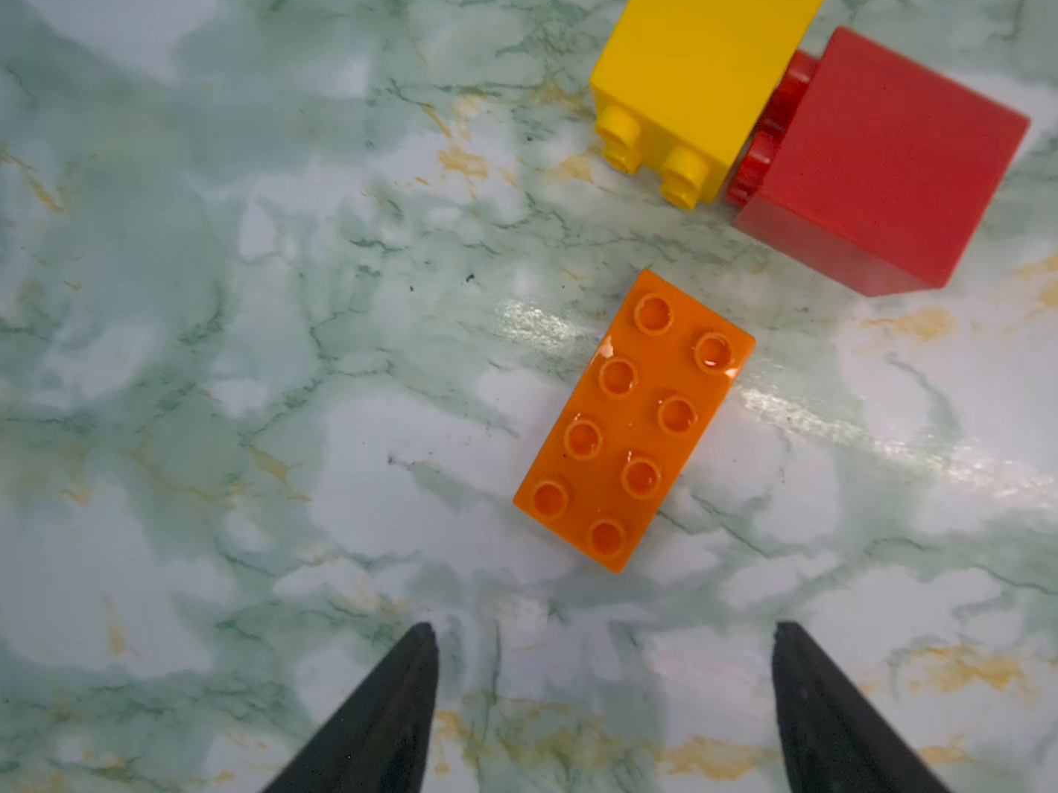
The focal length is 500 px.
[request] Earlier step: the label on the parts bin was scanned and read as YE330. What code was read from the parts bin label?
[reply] The code was YE330
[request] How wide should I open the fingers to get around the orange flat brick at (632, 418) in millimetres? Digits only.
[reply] 32
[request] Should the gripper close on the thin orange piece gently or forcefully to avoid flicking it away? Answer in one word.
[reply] Gently
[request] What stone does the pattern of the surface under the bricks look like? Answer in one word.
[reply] Marble
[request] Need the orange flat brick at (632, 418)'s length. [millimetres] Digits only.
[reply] 64
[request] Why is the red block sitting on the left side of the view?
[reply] The red block is actually at the upper right of the view, not on the left.
